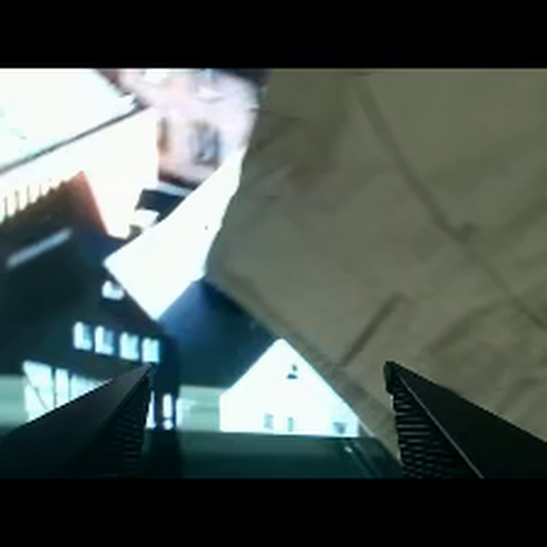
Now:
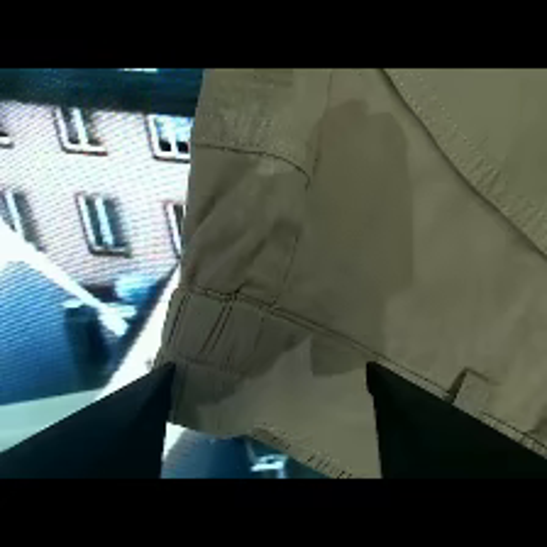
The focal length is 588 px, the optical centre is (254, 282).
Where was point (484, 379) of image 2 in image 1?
[407, 307]
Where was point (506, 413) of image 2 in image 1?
[416, 334]
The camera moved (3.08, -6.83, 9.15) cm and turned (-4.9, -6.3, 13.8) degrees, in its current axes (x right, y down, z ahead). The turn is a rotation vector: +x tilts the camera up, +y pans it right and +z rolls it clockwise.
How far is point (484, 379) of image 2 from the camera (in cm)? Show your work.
Match in image 1: (407, 307)
Lens distortion: small
Corrected for the turn = (407, 307) rotated by (4.9, 6.3, -13.8) degrees = (474, 210)
Disparity in y = 210 - 379 = -169 px
Pixels from centre = 210 - 282 = -72 px
Depth = (focal length × move down - pixels from centre × move ahead) / disparity = (588 × (-6.83) - (-72) × 9.15) / (-169) = (-4016.04 - (-658.8)) / (-169) = -3357.24 / (-169) = 19.9 cm
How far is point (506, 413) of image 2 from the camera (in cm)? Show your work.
Match in image 1: (416, 334)
Lens distortion: small
Corrected for the turn = (416, 334) rotated by (4.9, 6.3, -13.8) degrees = (489, 235)
Disparity in y = 235 - 413 = -178 px
Pixels from centre = 235 - 282 = -47 px
Depth = (focal length × move down - pixels from centre × move ahead) / disparity = (588 × (-6.83) - (-47) × 9.15) / (-178) = (-4016.04 - (-430.05)) / (-178) = -3585.99 / (-178) = 20.1 cm
